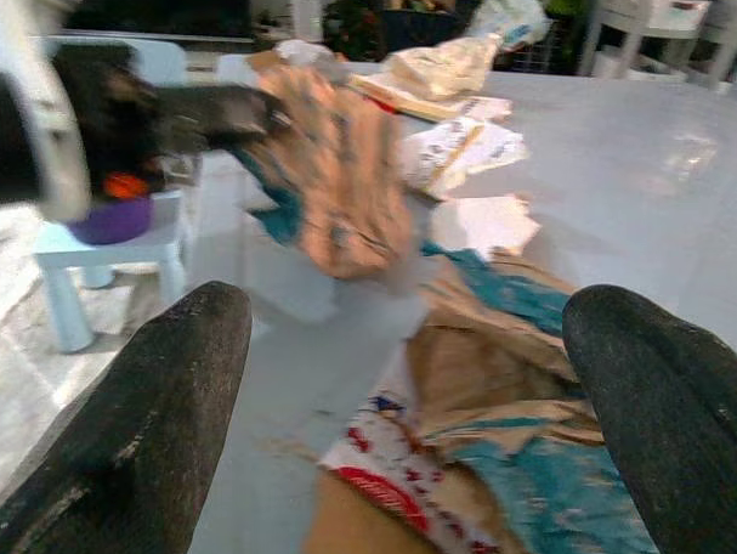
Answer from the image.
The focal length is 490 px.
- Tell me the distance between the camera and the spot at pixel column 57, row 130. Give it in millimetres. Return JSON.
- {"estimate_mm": 164}
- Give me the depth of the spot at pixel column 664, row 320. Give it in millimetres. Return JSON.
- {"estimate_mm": 80}
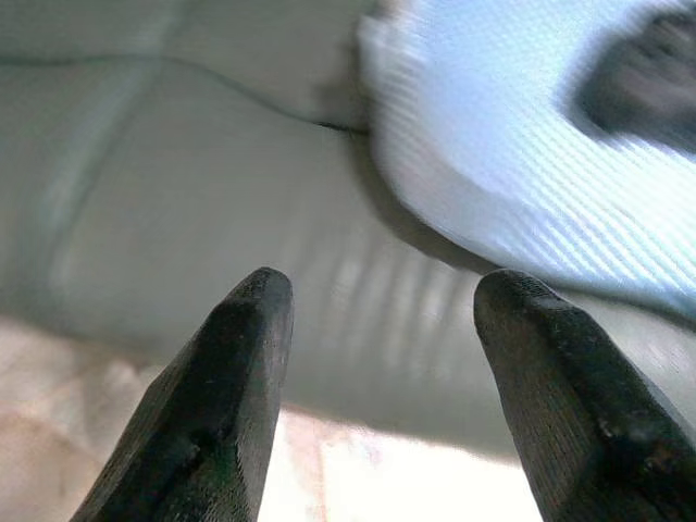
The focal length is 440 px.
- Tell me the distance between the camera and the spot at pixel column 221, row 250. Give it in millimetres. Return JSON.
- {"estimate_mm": 344}
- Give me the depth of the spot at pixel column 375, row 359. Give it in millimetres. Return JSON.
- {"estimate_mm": 338}
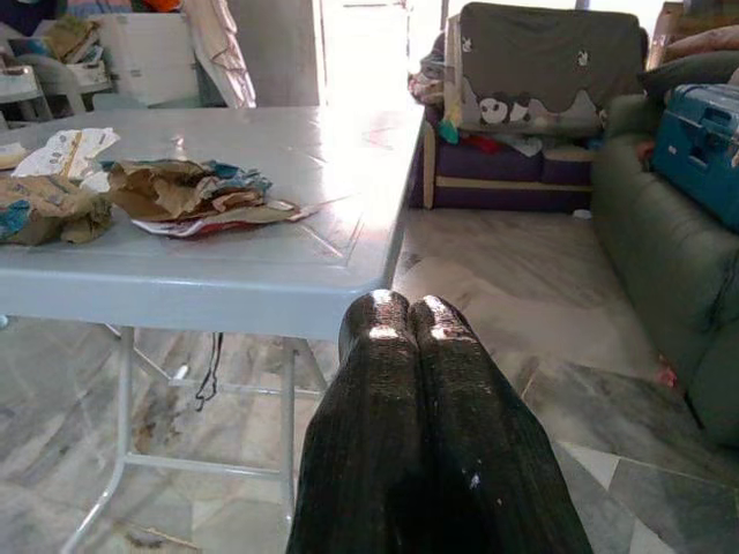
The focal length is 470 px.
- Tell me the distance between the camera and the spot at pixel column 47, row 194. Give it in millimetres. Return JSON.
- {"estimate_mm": 365}
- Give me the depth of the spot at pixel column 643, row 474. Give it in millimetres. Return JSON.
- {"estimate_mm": 988}
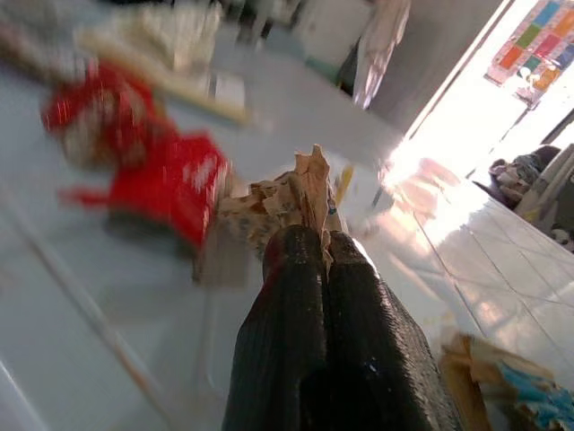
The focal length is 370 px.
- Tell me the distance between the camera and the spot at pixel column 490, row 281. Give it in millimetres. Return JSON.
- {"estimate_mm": 380}
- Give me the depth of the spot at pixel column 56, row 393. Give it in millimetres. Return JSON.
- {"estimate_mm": 116}
